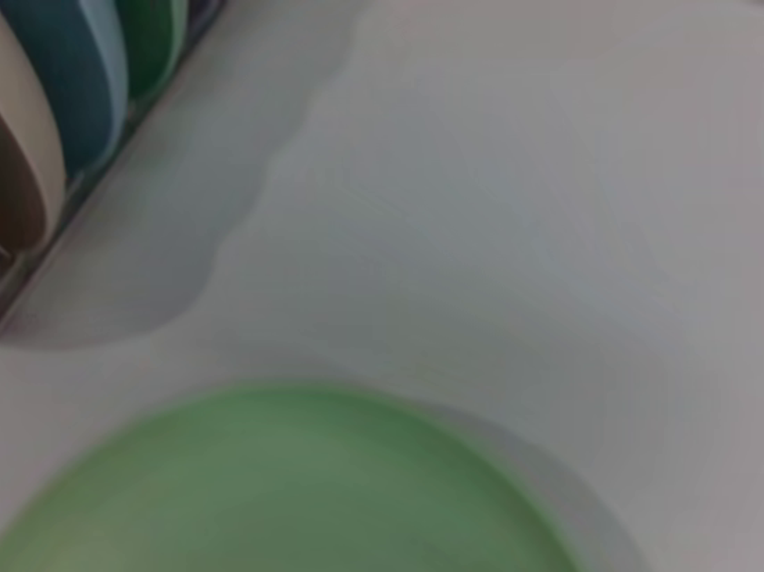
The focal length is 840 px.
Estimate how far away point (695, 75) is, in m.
0.328
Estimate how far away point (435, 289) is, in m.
0.314
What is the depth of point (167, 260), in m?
0.335
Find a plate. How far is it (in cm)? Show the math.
Location: (291, 540)
Opposite edges: (11, 527), (549, 527)
Apparent span = 549 - 11 = 538 px
Actual span: about 17.9 cm
Depth = focal length * actual span / apparent span = 840 * 17.9 / 538 = 27.9 cm
